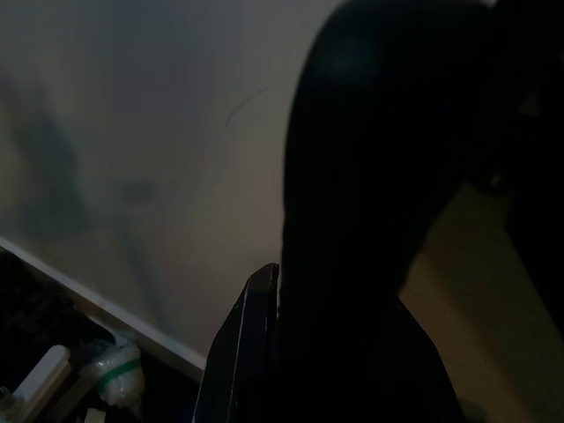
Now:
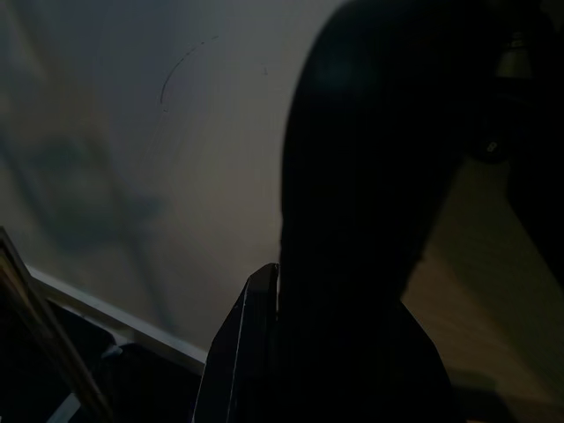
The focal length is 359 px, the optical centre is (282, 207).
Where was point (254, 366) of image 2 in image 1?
on the gripper
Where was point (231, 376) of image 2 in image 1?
on the gripper
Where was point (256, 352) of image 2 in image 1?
on the gripper
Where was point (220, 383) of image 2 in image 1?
on the gripper
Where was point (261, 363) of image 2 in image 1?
on the gripper
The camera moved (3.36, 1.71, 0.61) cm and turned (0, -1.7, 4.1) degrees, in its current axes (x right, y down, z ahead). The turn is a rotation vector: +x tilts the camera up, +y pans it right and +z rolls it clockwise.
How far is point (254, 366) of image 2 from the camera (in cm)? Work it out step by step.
Same point in image 1: it moves with the camera, so can't triangulate
Depth by eye ≈ 6.9 cm
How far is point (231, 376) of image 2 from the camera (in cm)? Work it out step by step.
Same point in image 1: it moves with the camera, so can't triangulate
Depth by eye ≈ 6.8 cm
